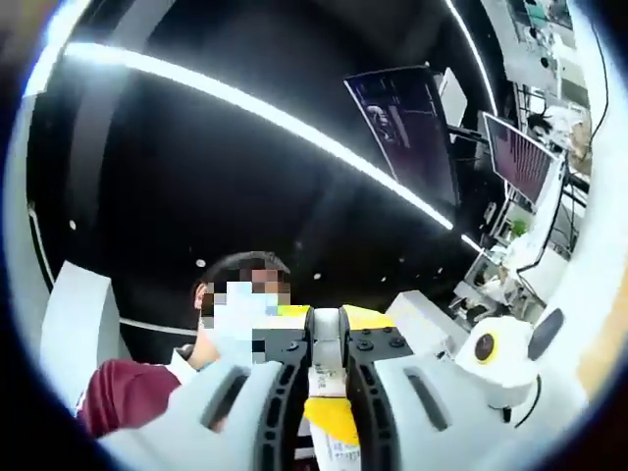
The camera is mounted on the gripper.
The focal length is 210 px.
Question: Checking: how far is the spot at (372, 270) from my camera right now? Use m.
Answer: I'd estimate 3.779 metres.

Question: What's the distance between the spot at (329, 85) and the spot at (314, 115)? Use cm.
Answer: 42.6 centimetres

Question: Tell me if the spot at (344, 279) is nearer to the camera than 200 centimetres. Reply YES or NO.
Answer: NO

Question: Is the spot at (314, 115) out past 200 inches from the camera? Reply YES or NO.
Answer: NO

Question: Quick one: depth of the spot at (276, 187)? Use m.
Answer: Depth: 2.463 metres.

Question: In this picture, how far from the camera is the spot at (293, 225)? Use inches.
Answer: Somewhere near 109.9 inches.

